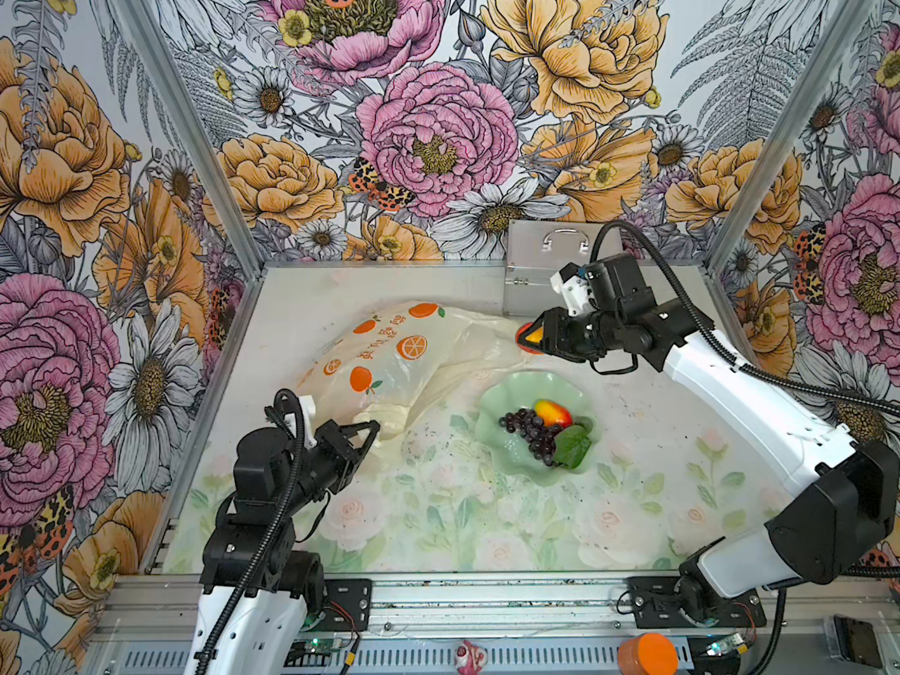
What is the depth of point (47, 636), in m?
0.646
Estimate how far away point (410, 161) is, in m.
1.063
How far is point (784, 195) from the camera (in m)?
1.027
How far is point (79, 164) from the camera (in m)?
0.712
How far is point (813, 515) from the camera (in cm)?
43.0
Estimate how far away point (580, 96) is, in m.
0.959
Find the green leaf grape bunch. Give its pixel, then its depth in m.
(563, 446), 0.848 m
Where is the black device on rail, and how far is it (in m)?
(848, 639), 0.705 m
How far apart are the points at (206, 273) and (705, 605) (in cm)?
109.9
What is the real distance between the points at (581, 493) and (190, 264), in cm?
90.0
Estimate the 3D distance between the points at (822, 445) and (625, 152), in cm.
76.0
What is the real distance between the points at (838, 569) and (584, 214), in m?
0.878
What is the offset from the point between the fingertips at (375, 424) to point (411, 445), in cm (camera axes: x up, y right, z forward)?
-8.4, 3.5, 17.9
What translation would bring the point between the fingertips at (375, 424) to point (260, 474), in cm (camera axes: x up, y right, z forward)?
-0.5, -8.9, -21.2
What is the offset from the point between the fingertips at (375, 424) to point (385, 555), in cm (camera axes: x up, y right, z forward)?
-23.0, 0.7, 5.2
